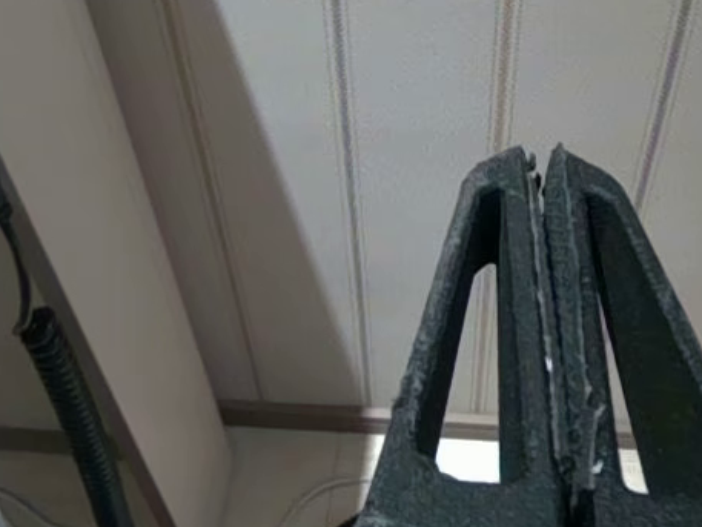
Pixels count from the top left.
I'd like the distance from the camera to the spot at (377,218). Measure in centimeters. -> About 88.6 centimeters.
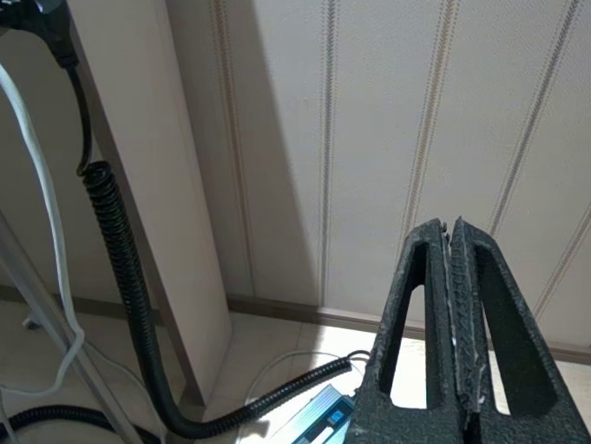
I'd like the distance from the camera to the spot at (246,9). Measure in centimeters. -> About 63.8 centimeters.
